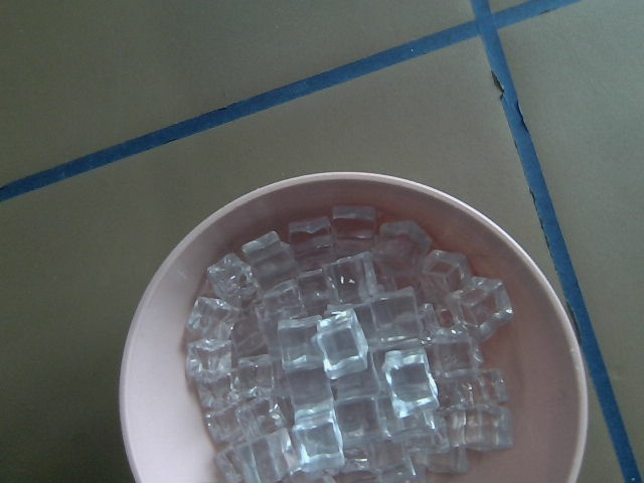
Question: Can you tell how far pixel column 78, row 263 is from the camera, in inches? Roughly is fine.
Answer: 12 in, roughly.

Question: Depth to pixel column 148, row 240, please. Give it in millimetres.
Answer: That's 309 mm.

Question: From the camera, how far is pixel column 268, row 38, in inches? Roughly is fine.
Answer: About 12 in from the camera.

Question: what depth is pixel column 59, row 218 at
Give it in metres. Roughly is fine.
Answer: Maybe 0.31 m.

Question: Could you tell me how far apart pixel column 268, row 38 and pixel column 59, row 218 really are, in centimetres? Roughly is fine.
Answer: That's roughly 18 cm.

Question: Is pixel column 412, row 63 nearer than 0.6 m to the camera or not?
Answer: Yes.

